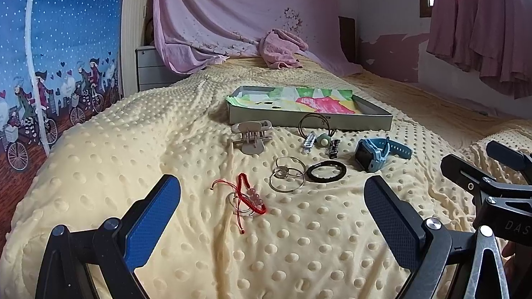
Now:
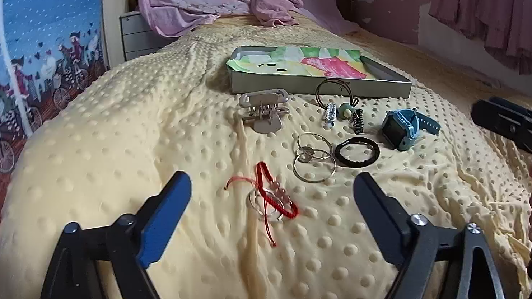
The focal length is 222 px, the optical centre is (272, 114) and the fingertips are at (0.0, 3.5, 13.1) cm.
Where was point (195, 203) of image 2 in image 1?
[187, 194]
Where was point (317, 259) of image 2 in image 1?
[274, 244]
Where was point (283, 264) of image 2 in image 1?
[247, 247]
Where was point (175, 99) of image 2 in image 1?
[181, 125]
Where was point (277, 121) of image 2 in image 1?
[260, 145]
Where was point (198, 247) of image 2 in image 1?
[183, 224]
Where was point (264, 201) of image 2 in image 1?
[239, 201]
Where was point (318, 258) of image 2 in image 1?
[275, 244]
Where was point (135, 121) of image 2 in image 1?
[147, 135]
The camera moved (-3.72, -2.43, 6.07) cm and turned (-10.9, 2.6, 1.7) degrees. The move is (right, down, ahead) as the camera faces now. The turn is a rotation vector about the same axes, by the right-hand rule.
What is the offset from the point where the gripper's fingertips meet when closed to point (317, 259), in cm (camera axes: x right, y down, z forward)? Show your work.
In image 1: (274, 244)
Lens distortion: too large to triangulate
Depth by eye ≈ 13.8 cm
Right of the camera ≈ 3.3 cm
Down from the camera ≈ 10.9 cm
From the fingertips = (right, down, depth) − fingertips = (3.3, 10.9, 13.8) − (0.0, 3.5, 13.1) = (3.3, 7.4, 0.7) cm
Between the fingers? no
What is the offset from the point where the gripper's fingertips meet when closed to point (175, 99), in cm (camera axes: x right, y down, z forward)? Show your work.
In image 1: (181, 125)
Lens distortion: too large to triangulate
Depth by eye ≈ 30.4 cm
Right of the camera ≈ -14.3 cm
Down from the camera ≈ -2.1 cm
From the fingertips = (right, down, depth) − fingertips = (-14.3, -2.1, 30.4) − (0.0, 3.5, 13.1) = (-14.3, -5.6, 17.3) cm
Between the fingers? no
